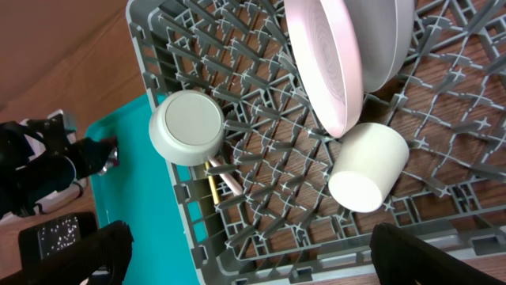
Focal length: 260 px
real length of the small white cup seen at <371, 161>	10.3 centimetres
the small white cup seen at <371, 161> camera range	26.5 centimetres
